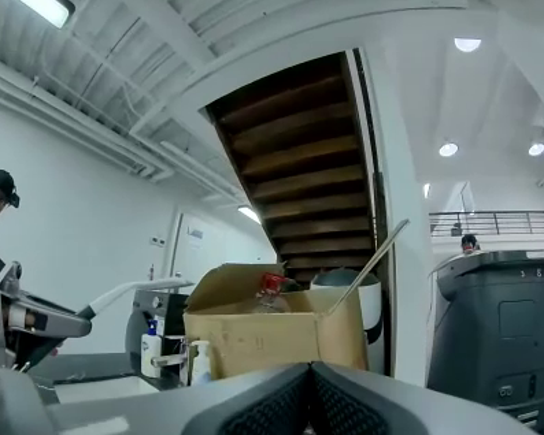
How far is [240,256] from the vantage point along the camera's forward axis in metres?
3.94

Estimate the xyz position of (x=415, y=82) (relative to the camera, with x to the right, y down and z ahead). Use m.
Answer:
(2.366, -2.553, 2.966)

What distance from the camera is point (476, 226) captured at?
399.6 centimetres

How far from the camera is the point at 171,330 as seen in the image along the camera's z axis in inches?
41.25

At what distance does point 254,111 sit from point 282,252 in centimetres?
163.2

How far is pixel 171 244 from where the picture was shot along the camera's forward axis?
2.86 meters

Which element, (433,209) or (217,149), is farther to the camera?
(433,209)

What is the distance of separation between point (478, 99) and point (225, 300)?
17.184 ft

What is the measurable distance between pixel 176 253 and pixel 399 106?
299.9 centimetres

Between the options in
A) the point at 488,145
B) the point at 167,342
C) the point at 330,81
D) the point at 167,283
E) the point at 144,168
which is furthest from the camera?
the point at 488,145

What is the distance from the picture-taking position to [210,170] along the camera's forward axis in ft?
8.55

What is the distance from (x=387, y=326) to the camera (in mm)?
1119

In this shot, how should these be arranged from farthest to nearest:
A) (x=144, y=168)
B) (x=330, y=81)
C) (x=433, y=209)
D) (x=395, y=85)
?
1. (x=433, y=209)
2. (x=144, y=168)
3. (x=330, y=81)
4. (x=395, y=85)

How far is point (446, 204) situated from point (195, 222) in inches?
247.07

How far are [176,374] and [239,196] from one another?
2731mm

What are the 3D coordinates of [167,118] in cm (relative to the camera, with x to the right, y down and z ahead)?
(-98.8, -95.3, 190.7)

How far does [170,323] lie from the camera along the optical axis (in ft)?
3.46

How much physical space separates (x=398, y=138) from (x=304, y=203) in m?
1.47

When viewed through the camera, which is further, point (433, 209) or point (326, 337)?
point (433, 209)

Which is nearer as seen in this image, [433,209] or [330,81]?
[330,81]

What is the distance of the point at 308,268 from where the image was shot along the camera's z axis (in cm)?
260.2

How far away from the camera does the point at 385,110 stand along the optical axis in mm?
818

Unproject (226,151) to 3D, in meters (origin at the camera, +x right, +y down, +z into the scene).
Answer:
(-0.438, -0.642, 2.049)
